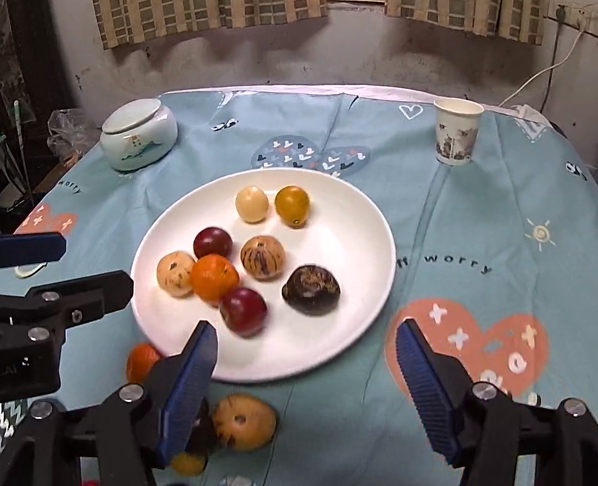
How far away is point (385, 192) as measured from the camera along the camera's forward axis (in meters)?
0.392

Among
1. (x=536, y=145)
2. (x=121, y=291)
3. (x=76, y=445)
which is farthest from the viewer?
(x=536, y=145)

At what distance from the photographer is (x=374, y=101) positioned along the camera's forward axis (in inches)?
21.64

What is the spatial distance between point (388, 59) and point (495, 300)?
925 mm

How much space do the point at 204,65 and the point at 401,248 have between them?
1.102 m

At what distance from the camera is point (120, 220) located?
1.313ft

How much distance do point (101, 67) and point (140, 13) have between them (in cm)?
43.3

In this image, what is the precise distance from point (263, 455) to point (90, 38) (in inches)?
63.48

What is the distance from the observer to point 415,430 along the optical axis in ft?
0.692

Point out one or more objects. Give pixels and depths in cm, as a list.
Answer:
- paper cup (457, 131): 38.2 cm
- tan speckled fruit (244, 421): 20.7 cm
- lidded ceramic jar (140, 134): 44.7 cm
- dark brown fruit (312, 289): 27.1 cm
- white plate (357, 234): 33.1 cm

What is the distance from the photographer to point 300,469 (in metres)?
0.201

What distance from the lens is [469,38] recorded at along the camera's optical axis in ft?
2.581

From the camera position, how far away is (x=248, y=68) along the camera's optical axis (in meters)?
1.063

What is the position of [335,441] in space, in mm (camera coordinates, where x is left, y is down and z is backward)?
(-26, 146, -213)

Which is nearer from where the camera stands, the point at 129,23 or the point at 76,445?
the point at 76,445

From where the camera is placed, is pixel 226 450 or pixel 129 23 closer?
pixel 226 450

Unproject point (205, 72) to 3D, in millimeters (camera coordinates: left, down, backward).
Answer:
(356, -637, -1104)

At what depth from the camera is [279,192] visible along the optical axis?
0.351 meters
